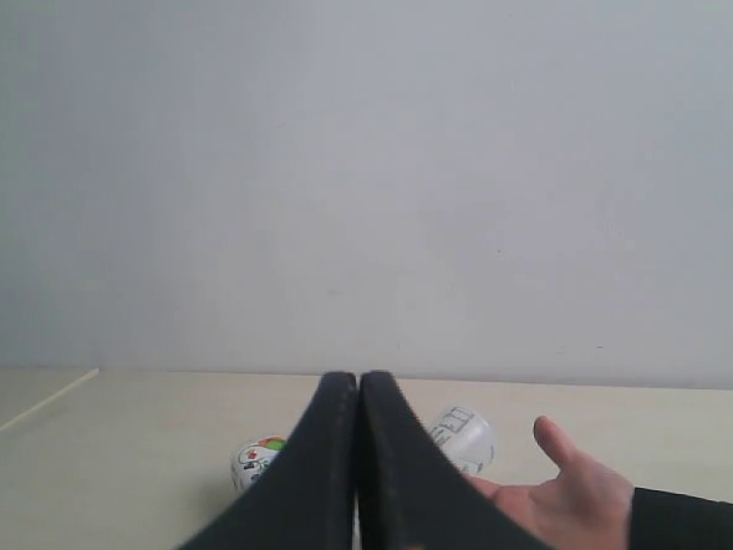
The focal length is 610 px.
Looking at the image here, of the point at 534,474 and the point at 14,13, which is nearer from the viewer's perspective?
the point at 534,474

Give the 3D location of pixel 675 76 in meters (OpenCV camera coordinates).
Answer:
(0.292, -0.188, 0.585)

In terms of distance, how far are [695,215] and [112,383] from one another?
892 millimetres

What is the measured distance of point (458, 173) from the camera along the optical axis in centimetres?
70.8

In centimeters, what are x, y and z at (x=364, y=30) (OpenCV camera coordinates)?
(-0.3, -27.9, 69.0)

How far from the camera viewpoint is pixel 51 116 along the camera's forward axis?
36.44 inches

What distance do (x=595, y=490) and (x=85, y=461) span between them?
668mm

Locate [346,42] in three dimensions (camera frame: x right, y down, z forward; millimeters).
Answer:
(-23, -270, 703)

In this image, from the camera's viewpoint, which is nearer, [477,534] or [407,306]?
[477,534]

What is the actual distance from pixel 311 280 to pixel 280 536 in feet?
2.588

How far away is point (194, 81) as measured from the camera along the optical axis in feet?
2.643

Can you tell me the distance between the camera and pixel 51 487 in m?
0.757

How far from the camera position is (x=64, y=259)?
1.049 m

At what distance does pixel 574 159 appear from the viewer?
0.650 m

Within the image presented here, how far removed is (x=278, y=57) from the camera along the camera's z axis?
745mm

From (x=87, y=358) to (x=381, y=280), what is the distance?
2.075ft

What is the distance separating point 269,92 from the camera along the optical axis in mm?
768

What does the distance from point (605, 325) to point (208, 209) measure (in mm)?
550

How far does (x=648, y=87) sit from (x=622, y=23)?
0.067m

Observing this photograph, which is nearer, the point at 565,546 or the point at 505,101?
the point at 565,546

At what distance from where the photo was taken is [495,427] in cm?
68.4

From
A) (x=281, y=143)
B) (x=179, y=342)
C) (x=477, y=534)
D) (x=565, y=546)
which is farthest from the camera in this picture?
(x=179, y=342)

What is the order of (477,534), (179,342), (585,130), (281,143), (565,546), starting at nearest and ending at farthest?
(477,534) → (565,546) → (585,130) → (281,143) → (179,342)
